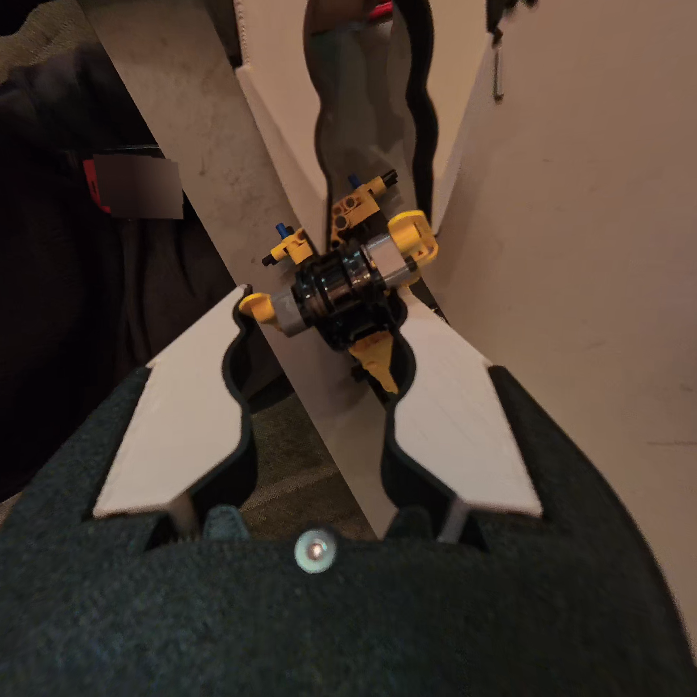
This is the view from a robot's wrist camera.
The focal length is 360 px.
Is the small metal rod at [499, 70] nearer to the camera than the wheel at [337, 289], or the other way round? The wheel
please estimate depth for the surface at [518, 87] ~19.2 cm
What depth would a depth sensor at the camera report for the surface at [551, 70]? ~18.8 cm
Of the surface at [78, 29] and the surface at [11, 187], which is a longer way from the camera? The surface at [78, 29]
